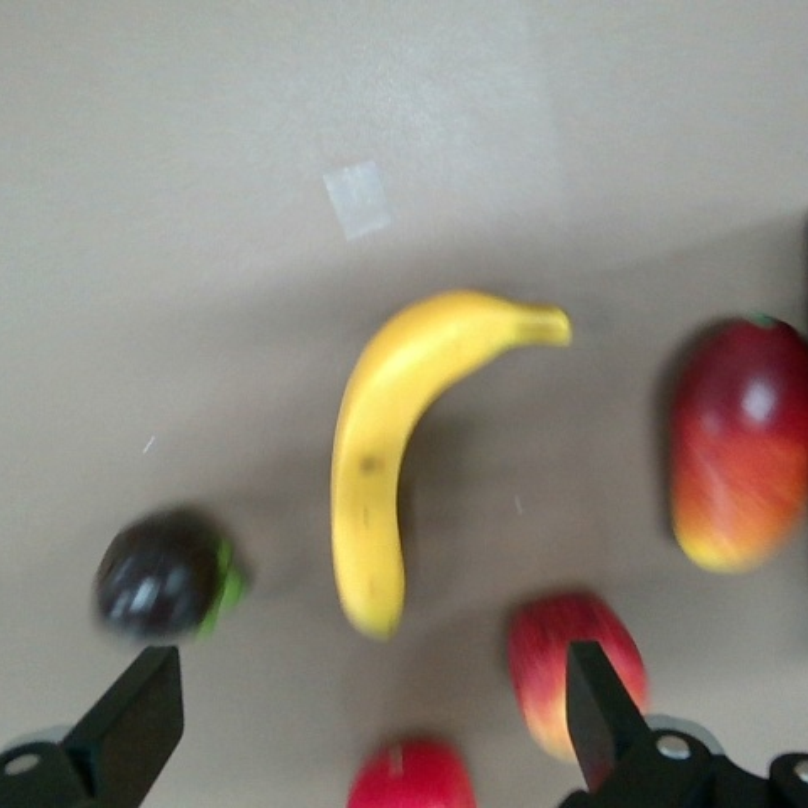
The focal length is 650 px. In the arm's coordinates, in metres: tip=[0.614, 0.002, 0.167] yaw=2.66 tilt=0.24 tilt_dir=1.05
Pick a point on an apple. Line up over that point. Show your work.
Apple: at (416, 773)
Spot straight below the gripper: (399, 449)
Gap right in the picture ≈ 0.004 m
Gap up in the picture ≈ -0.192 m
Picture right, in the arm's axes = (cos(yaw), sin(yaw)) = (cos(2.66), sin(2.66)) = (-0.886, 0.463)
Picture up, in the arm's axes = (-sin(yaw), cos(yaw)) = (-0.463, -0.886)
Move = gap right × picture right + gap up × picture up = 0.004 × (-0.886, 0.463) + (-0.192) × (-0.463, -0.886) = (0.085, 0.172) m
Goal = tip + move = (0.614, 0.002) + (0.085, 0.172) = (0.699, 0.174) m
Distance to move = √(0.085² + 0.172²) = 0.192 m
Lined up to begin with (within 0.02 m)? 0.192 ≥ 0.02, so no
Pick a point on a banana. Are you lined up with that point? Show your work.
Banana: at (450, 335)
Spot straight below the gripper: (399, 449)
Gap right in the picture ≈ 0.023 m
Gap up in the picture ≈ 0.051 m
Picture right, in the arm's axes = (cos(yaw), sin(yaw)) = (cos(2.66), sin(2.66)) = (-0.886, 0.463)
Picture up, in the arm's axes = (-sin(yaw), cos(yaw)) = (-0.463, -0.886)
Move = gap right × picture right + gap up × picture up = 0.023 × (-0.886, 0.463) + 0.051 × (-0.463, -0.886) = (-0.044, -0.035) m
Goal = tip + move = (0.614, 0.002) + (-0.044, -0.035) = (0.570, -0.033) m
Distance to move = √((-0.044)² + (-0.035)²) = 0.056 m
Lined up (within 0.02 m)? 0.056 ≥ 0.02, so no
